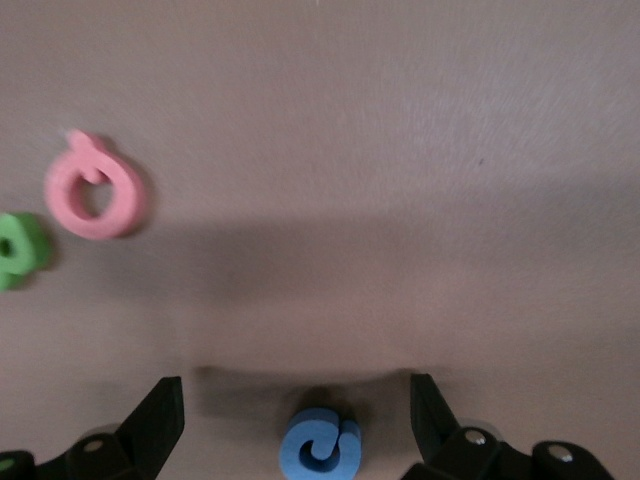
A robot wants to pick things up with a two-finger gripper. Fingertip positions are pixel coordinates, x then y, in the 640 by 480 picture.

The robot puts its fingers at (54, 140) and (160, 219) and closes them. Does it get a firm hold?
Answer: Yes

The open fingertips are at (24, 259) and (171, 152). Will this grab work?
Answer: No

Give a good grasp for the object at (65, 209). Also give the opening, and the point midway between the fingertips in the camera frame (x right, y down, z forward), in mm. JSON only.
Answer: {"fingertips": [[41, 156], [159, 228]], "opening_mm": 52, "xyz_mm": [-83, -18, 144]}

